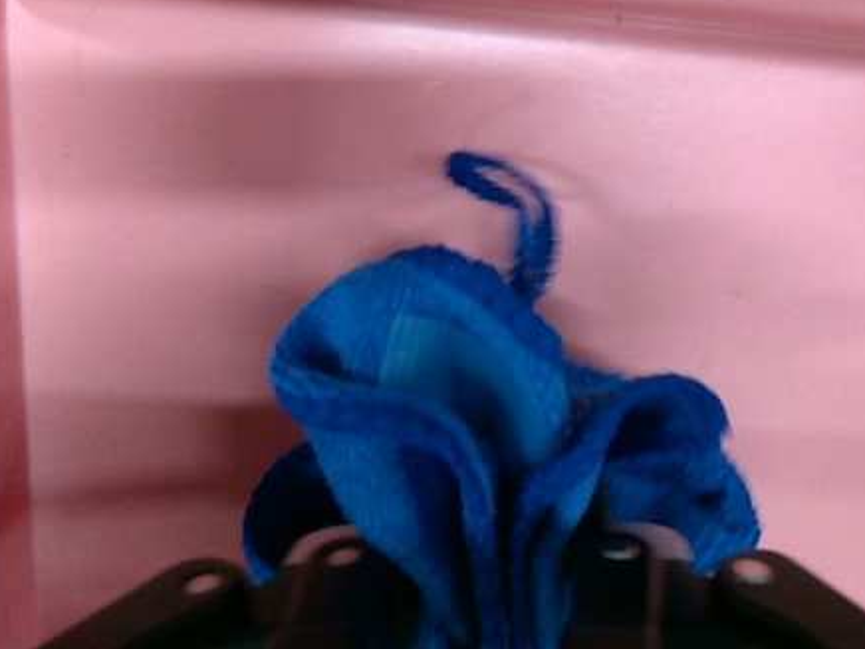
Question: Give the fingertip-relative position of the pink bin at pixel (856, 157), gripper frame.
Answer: 8.2cm right; 7.0cm up; 2.3cm forward

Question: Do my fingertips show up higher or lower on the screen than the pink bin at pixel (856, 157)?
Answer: lower

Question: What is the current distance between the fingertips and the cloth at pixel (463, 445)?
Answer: 5.1cm

